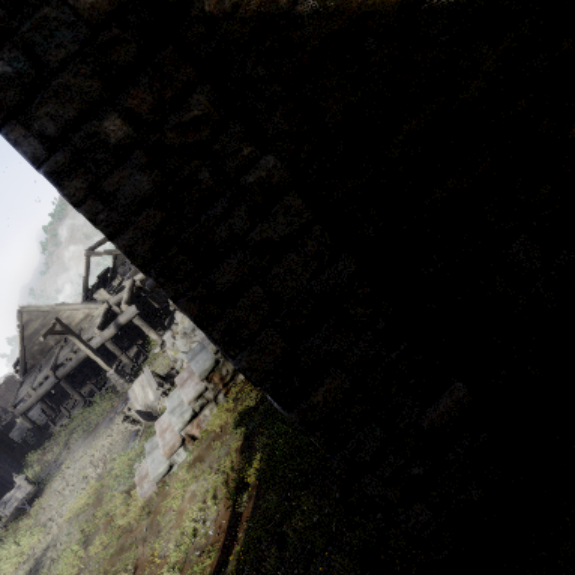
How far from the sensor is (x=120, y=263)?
40866 millimetres

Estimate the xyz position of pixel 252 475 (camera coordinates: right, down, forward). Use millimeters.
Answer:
(-717, 3791, 9160)

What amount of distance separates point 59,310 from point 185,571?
71.7 ft

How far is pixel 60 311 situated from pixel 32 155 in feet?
86.9

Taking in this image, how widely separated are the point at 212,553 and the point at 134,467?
22.2ft

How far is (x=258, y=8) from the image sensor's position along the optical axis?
12.9ft

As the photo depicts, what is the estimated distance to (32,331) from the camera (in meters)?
27.7

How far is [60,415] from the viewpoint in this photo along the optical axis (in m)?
27.9

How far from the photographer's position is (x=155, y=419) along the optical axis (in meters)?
16.1

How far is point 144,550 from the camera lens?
36.0ft

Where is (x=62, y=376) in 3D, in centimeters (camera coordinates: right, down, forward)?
(-1294, 519, 2594)

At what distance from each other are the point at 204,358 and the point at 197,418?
167 cm

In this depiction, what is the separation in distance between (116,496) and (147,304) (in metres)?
16.8

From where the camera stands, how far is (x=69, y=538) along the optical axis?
1332 cm

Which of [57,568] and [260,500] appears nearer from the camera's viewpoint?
[260,500]

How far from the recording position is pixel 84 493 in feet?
48.9

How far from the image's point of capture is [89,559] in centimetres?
1183

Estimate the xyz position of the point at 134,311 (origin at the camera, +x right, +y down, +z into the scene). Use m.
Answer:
(-7.93, 1.38, 23.97)

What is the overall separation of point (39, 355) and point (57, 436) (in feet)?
18.1
